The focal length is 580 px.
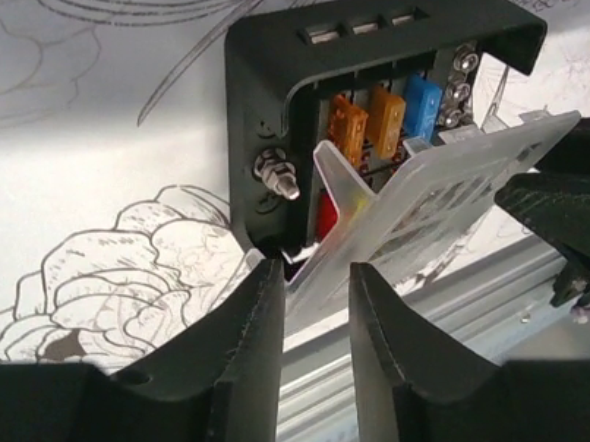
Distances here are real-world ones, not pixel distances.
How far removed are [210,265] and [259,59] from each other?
94 mm

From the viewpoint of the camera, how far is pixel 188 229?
0.190 m

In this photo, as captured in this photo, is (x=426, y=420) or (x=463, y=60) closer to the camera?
(x=426, y=420)

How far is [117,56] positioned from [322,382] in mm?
243

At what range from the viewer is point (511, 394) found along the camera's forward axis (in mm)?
34

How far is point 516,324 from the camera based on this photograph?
1.464 ft

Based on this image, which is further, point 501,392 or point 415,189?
point 415,189

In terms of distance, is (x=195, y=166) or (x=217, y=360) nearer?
(x=217, y=360)

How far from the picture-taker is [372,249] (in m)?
0.162

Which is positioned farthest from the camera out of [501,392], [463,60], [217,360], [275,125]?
[463,60]

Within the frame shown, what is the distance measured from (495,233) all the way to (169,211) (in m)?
0.211

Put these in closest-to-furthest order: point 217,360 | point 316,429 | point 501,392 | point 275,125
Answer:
point 501,392 < point 217,360 < point 275,125 < point 316,429

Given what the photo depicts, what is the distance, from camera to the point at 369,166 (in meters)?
0.164

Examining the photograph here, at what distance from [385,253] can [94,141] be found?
88mm

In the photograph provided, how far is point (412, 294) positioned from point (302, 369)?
0.073 meters

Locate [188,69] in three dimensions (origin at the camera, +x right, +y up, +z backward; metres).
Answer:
(-0.028, 0.040, -0.149)

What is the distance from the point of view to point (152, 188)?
0.171 m

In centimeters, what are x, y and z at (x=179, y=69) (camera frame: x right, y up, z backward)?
(-3.0, 3.9, -14.8)

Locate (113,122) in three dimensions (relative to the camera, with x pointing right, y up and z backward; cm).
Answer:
(-4.7, 2.5, -14.9)

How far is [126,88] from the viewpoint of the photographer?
0.144 metres

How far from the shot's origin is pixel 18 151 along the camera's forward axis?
0.141 m

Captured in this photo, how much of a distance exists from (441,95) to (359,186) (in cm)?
4.0

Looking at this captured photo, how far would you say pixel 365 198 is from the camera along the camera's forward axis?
140mm
